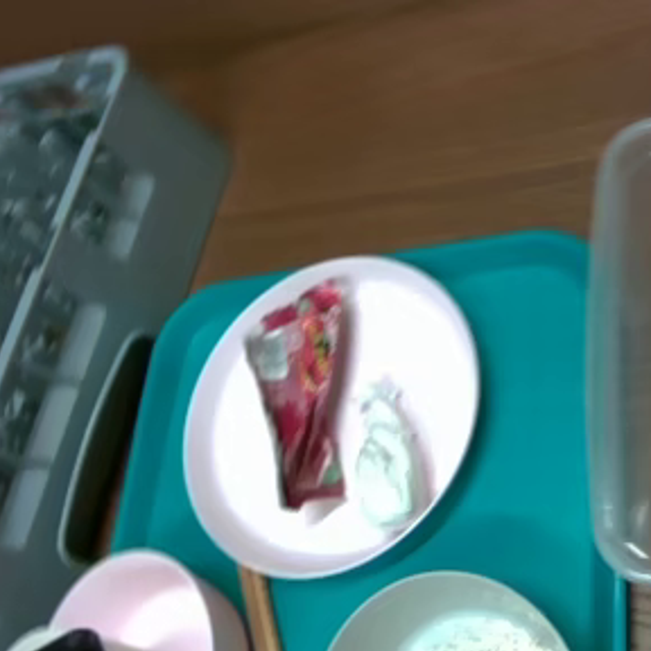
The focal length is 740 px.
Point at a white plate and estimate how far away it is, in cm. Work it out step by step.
Position in the image: (410, 346)
Opposite edges: (236, 560), (425, 276)
Apparent size = sqrt((425 - 236)^2 + (560 - 276)^2) = 341 px
Actual size: about 18.6 cm
Distance = focal length * actual size / apparent size = 740 * 18.6 / 341 = 40.4 cm
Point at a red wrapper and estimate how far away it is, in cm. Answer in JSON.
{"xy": [292, 349], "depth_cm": 43.2}
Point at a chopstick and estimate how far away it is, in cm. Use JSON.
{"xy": [254, 584], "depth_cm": 40.2}
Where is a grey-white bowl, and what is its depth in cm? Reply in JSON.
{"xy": [444, 595], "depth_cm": 32.8}
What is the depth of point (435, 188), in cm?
45.8
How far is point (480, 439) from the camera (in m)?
0.384
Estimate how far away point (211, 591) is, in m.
0.384
